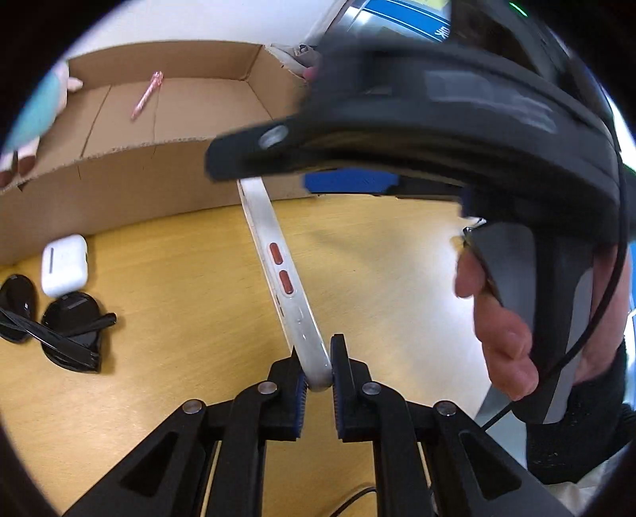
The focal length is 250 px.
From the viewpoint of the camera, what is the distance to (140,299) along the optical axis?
0.134 m

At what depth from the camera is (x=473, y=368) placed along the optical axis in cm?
24.0

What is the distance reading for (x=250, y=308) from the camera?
16.9 centimetres

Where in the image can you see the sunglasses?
(52, 326)

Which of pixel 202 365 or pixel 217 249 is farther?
pixel 217 249

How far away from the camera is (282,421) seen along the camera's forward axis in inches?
2.55

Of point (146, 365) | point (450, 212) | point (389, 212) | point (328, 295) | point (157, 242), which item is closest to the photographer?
point (146, 365)

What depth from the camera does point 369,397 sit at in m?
0.071

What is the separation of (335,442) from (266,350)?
8.3cm

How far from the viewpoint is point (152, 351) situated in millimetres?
124

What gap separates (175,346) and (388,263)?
0.215 metres

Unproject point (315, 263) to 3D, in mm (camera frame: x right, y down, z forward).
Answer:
(-3, -9, 214)

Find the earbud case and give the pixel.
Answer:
(64, 265)

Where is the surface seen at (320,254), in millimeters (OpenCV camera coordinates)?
(1, -18, 220)

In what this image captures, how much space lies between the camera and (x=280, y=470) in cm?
12.1

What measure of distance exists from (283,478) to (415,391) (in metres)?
0.137

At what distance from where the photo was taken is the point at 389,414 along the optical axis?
62 millimetres

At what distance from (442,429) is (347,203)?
25.6 cm

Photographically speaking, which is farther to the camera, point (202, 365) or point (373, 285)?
point (373, 285)
